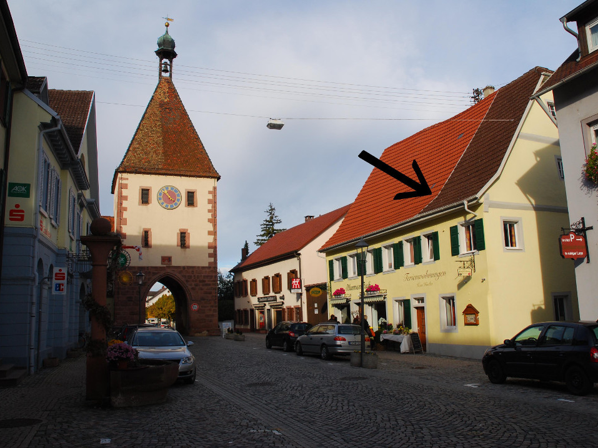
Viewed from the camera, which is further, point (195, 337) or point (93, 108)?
point (195, 337)

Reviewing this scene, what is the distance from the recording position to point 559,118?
16.1 metres

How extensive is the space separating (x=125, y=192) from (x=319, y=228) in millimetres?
14697

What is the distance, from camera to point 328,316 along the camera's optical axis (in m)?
32.2

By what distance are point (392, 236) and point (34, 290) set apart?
594 inches

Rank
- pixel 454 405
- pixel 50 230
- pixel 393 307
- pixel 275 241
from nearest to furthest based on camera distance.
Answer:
pixel 454 405 → pixel 50 230 → pixel 393 307 → pixel 275 241

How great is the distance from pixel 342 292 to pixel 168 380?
1939 cm

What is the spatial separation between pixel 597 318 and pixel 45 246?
16.9 meters

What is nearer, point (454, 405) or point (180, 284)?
point (454, 405)

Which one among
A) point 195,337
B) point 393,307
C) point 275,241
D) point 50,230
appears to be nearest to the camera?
point 50,230

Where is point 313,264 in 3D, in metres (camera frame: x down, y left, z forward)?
(2.99, -1.07, 42.11)

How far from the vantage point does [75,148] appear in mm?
23448

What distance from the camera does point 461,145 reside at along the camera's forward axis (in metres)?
25.0

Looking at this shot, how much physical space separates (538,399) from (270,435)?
19.4 feet

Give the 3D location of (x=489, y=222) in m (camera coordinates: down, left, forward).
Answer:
(-0.05, -6.71, 19.84)

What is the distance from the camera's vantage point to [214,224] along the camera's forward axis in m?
43.8

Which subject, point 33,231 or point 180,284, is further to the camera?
point 180,284

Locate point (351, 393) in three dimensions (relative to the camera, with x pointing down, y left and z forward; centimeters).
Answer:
(372, -115, 1244)

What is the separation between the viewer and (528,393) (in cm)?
1199

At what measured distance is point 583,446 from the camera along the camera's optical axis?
7.08 metres

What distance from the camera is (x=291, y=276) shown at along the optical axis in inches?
1689

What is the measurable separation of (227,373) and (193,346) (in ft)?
43.2

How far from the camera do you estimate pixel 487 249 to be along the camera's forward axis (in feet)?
64.2
